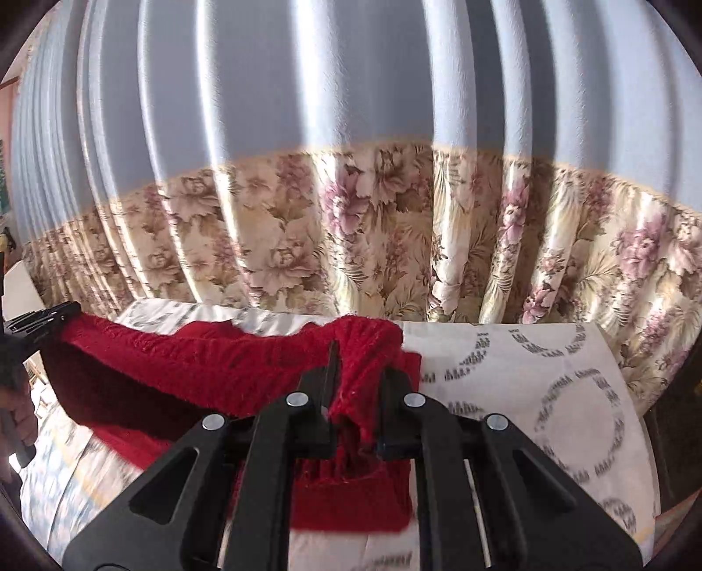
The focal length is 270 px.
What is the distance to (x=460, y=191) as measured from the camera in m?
0.383

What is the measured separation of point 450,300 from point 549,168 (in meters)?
0.321

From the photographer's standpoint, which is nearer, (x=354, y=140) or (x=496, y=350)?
(x=496, y=350)

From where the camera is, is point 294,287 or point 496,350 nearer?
point 496,350

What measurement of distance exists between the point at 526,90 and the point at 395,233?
0.399 meters

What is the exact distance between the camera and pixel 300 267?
64.7 cm

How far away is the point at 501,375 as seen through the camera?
0.304 meters

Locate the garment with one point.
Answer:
(198, 369)

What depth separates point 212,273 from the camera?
0.711m

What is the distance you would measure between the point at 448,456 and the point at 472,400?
280 mm

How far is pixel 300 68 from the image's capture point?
37.5 centimetres

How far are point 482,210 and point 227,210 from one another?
507 millimetres

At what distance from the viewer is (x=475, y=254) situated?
519mm

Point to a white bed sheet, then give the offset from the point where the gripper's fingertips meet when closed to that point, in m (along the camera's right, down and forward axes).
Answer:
(527, 378), offset (0.233, 0.093, 0.159)

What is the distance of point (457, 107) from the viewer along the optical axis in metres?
0.320

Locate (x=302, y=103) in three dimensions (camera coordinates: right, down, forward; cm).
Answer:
(-9.0, -33.0, 42.1)

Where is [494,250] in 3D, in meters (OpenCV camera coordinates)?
(0.271, -0.058, 0.461)

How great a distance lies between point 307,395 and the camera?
0.264ft
